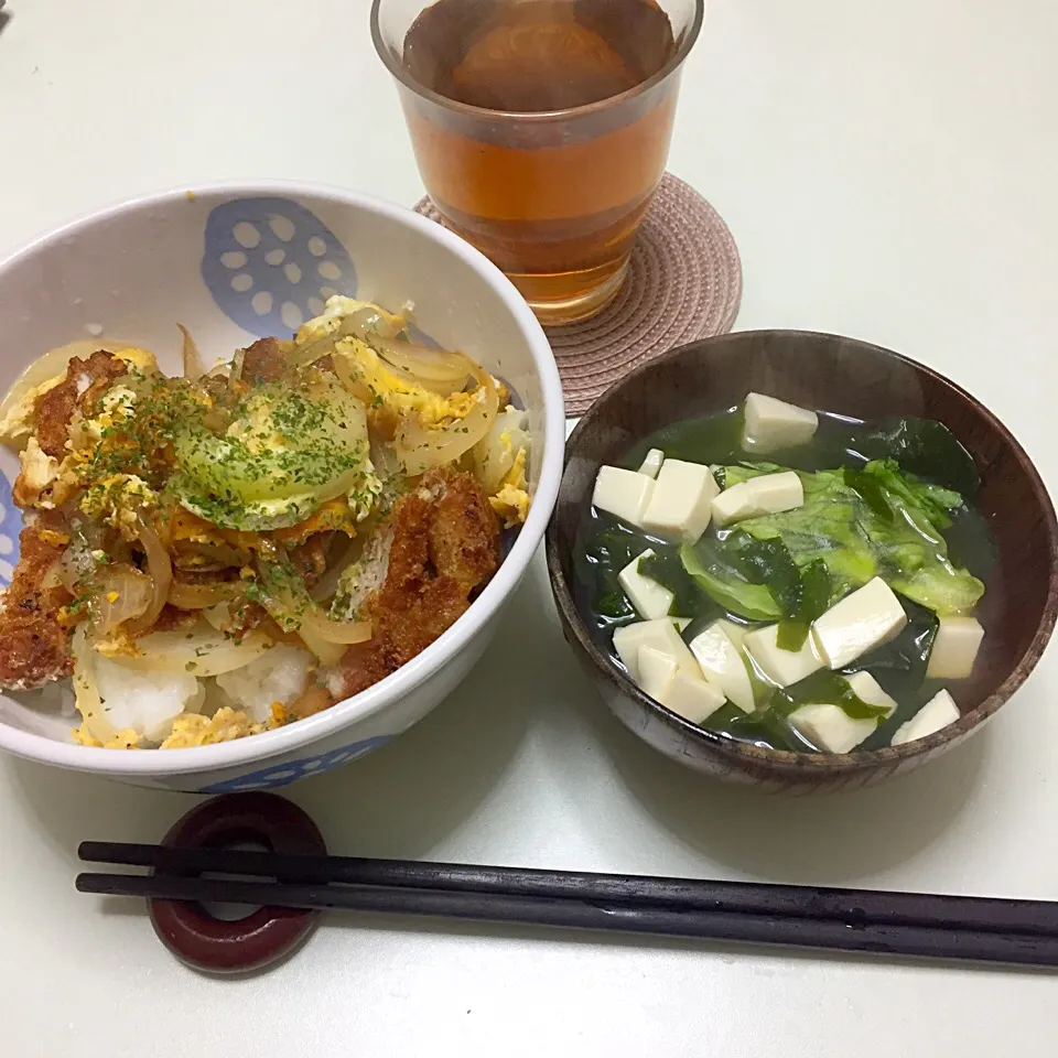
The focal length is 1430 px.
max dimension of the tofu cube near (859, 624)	2.2 centimetres
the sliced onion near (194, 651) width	1.0 centimetres
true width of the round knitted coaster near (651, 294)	9.0 centimetres
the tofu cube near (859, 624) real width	1.3 centimetres
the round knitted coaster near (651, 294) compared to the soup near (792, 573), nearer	the soup
